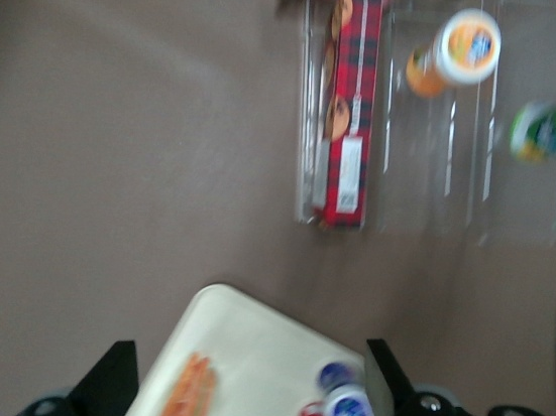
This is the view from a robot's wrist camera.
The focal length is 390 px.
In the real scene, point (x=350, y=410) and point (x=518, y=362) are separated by 10.9 inches, point to point.
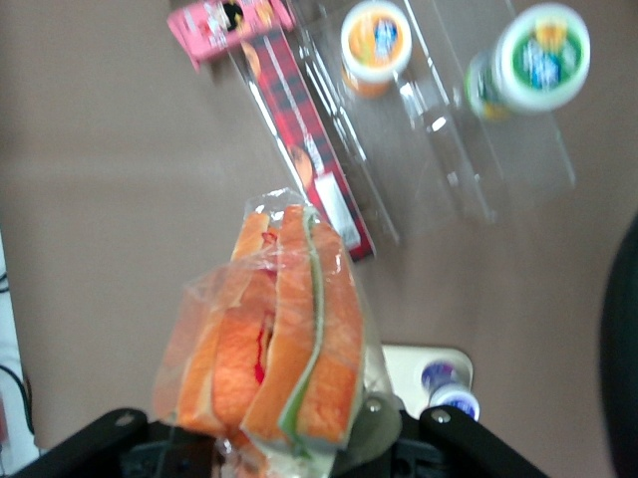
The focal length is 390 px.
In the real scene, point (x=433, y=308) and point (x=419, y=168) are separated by 7.3 inches, point to point.
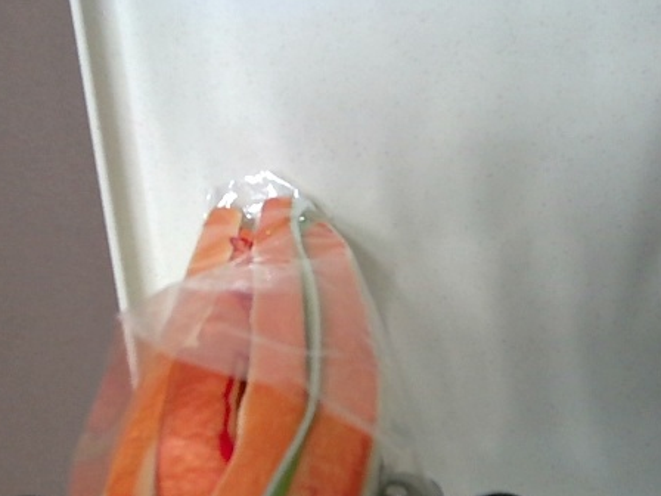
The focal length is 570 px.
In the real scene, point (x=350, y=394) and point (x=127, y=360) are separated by 4.6 inches, point to point.
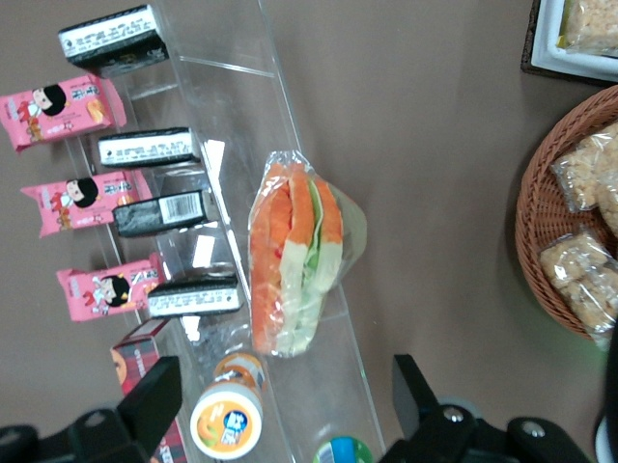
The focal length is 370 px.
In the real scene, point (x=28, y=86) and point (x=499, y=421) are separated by 27.5 inches, point to point.
